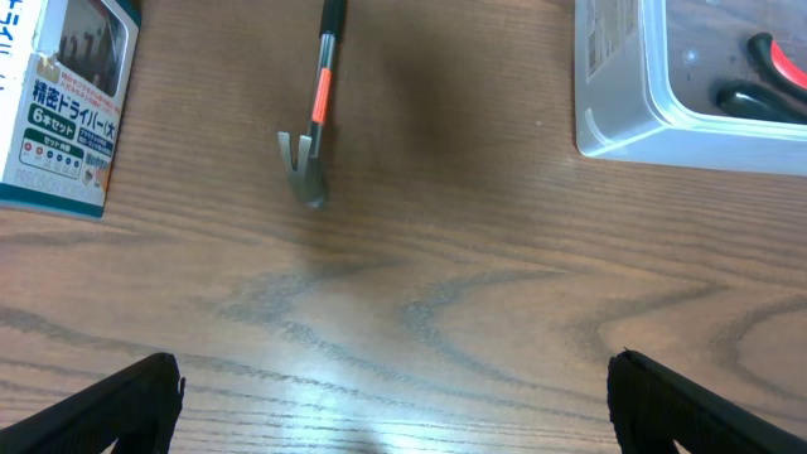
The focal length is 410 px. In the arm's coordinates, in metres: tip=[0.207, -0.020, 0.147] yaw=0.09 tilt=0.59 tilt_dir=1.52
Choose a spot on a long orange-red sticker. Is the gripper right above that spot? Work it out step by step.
Long orange-red sticker: at (323, 90)
Going straight down, the gripper lands at: (380, 314)
Offset right in the picture ~ -0.035 m
Offset up in the picture ~ 0.131 m
Picture right, in the arm's axes = (cos(yaw), sin(yaw)) = (cos(0.09), sin(0.09)) = (0.996, 0.090)
Picture up, in the arm's axes = (-sin(yaw), cos(yaw)) = (-0.090, 0.996)
Move = offset right * picture right + offset up * picture up = -0.035 * (0.996, 0.090) + 0.131 * (-0.090, 0.996) = (-0.047, 0.127) m
Target = tip + move = (0.207, -0.020) + (-0.047, 0.127) = (0.160, 0.107) m
Distance to move = sqrt((-0.047)**2 + 0.127**2) = 0.135 m
Lined up (within 0.02 m)? 0.135 >= 0.02, so no
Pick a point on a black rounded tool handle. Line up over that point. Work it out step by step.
Black rounded tool handle: at (329, 23)
Going straight down, the gripper lands at: (380, 314)
Offset right in the picture ~ -0.035 m
Offset up in the picture ~ 0.180 m
Picture right, in the arm's axes = (cos(yaw), sin(yaw)) = (cos(0.09), sin(0.09)) = (0.996, 0.090)
Picture up, in the arm's axes = (-sin(yaw), cos(yaw)) = (-0.090, 0.996)
Move = offset right * picture right + offset up * picture up = -0.035 * (0.996, 0.090) + 0.180 * (-0.090, 0.996) = (-0.051, 0.176) m
Target = tip + move = (0.207, -0.020) + (-0.051, 0.176) = (0.156, 0.156) m
Distance to move = sqrt((-0.051)**2 + 0.176**2) = 0.183 m
Lined up before moving (within 0.02 m)? 0.183 >= 0.02, so no
